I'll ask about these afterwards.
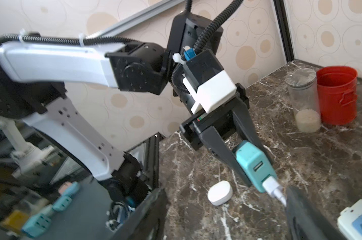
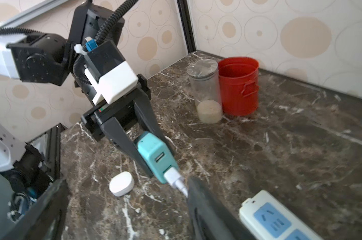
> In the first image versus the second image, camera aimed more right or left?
Left.
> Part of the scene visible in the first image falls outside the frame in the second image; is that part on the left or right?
Left.
